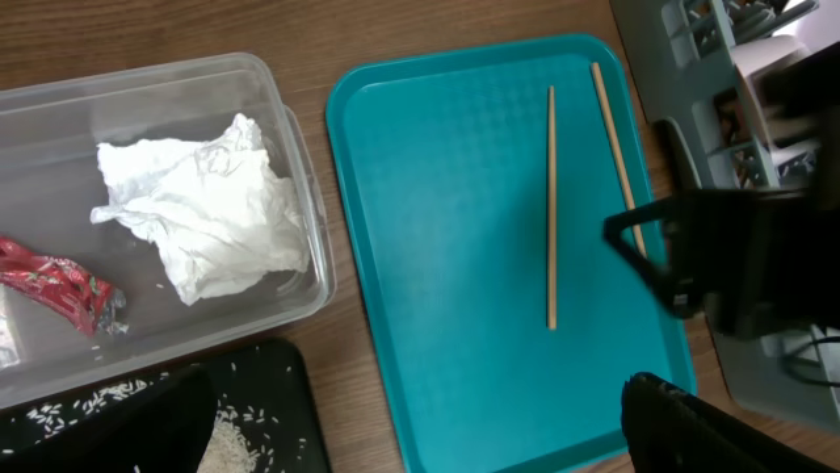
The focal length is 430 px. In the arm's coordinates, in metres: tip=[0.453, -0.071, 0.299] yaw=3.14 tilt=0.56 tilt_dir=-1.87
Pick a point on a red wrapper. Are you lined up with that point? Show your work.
Red wrapper: pixel (54, 281)
Spot straight below the gripper: (360, 299)
Gap right in the image ~ -0.233 m
Gap up in the image ~ 0.016 m
Image right, in the arm's axes = (cos(yaw), sin(yaw)) = (cos(3.14), sin(3.14)) = (-1.000, 0.002)
Image up, in the arm's axes = (-sin(yaw), cos(yaw)) = (-0.002, -1.000)
Move = gap right * image right + gap up * image up = -0.233 * (-1.000, 0.002) + 0.016 * (-0.002, -1.000) = (0.233, -0.016) m
Target = tip + move = (0.453, -0.071) + (0.233, -0.016) = (0.686, -0.087) m
Length of the move = sqrt(0.233**2 + (-0.016)**2) = 0.234 m
Lined up (within 0.02 m)? 0.234 >= 0.02, so no
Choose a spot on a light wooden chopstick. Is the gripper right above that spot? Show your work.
Light wooden chopstick: pixel (596, 67)
Spot straight below the gripper: (360, 299)
Gap right in the image ~ 0.239 m
Gap up in the image ~ 0.238 m
Image right, in the arm's axes = (cos(yaw), sin(yaw)) = (cos(3.14), sin(3.14)) = (-1.000, 0.002)
Image up, in the arm's axes = (-sin(yaw), cos(yaw)) = (-0.002, -1.000)
Move = gap right * image right + gap up * image up = 0.239 * (-1.000, 0.002) + 0.238 * (-0.002, -1.000) = (-0.239, -0.238) m
Target = tip + move = (0.453, -0.071) + (-0.239, -0.238) = (0.214, -0.309) m
Length of the move = sqrt((-0.239)**2 + (-0.238)**2) = 0.337 m
Lined up (within 0.02 m)? 0.337 >= 0.02, so no
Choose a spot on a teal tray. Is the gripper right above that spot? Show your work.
Teal tray: pixel (503, 388)
Spot straight below the gripper: (360, 299)
Gap right in the image ~ 0.138 m
Gap up in the image ~ -0.085 m
Image right, in the arm's axes = (cos(yaw), sin(yaw)) = (cos(3.14), sin(3.14)) = (-1.000, 0.002)
Image up, in the arm's axes = (-sin(yaw), cos(yaw)) = (-0.002, -1.000)
Move = gap right * image right + gap up * image up = 0.138 * (-1.000, 0.002) + (-0.085) * (-0.002, -1.000) = (-0.138, 0.085) m
Target = tip + move = (0.453, -0.071) + (-0.138, 0.085) = (0.315, 0.014) m
Length of the move = sqrt((-0.138)**2 + 0.085**2) = 0.162 m
Lined up (within 0.02 m)? 0.162 >= 0.02, so no
